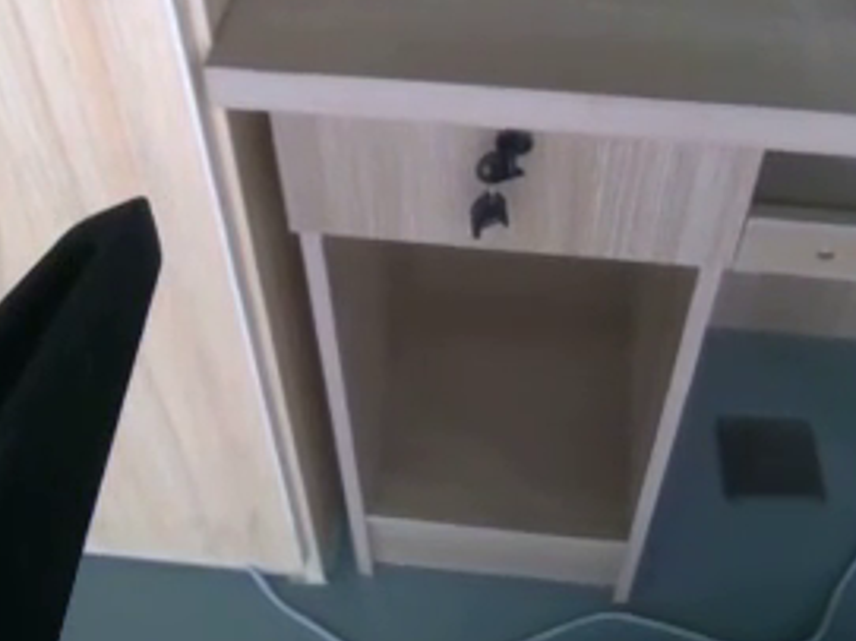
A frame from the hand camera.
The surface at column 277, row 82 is 0.00 m above the work surface.
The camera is 0.37 m above the work surface.
